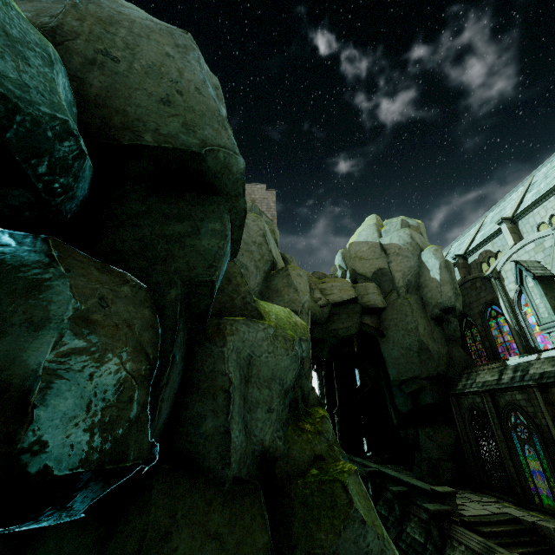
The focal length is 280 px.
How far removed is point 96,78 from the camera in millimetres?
4332

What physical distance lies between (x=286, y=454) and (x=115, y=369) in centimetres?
421

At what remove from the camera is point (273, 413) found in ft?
19.5

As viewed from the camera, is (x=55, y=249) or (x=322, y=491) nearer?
(x=55, y=249)

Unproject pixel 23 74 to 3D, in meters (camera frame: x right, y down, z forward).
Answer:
(-2.70, -2.17, 2.96)

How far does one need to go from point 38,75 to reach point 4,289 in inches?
95.5

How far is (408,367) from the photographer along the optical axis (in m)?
21.3

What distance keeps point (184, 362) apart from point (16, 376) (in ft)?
8.69

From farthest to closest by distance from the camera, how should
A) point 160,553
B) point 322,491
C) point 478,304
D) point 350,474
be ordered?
point 478,304, point 350,474, point 322,491, point 160,553

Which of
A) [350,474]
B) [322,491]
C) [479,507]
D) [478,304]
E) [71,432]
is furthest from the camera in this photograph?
[478,304]

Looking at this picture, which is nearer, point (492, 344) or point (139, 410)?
point (139, 410)

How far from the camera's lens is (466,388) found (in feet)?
62.1

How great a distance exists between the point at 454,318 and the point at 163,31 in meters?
24.7

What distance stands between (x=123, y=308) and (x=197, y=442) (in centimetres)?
260

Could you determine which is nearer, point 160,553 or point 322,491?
point 160,553

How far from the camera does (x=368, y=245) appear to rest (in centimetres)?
2756

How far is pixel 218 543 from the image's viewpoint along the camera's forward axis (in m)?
3.85

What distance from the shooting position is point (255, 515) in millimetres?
4293

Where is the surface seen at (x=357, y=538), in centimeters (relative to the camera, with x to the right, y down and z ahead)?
(131, 428, 454)

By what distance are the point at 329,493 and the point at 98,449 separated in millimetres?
4017

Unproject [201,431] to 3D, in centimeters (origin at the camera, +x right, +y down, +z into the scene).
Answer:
(-128, 260, 470)

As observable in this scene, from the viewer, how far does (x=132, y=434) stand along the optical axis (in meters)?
3.65

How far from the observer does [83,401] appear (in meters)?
2.97
